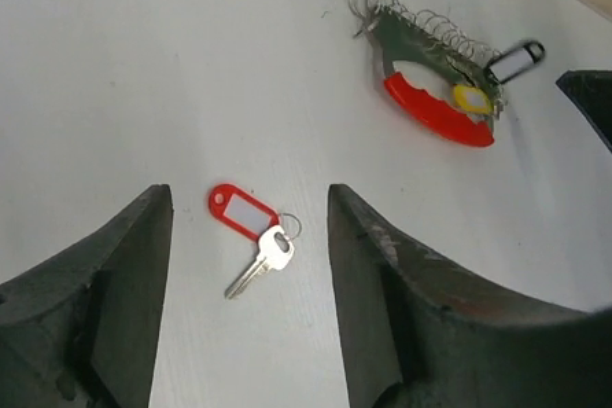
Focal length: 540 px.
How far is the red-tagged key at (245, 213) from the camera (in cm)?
32.9
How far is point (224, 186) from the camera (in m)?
0.309
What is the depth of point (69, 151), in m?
0.273
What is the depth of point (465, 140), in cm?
40.4
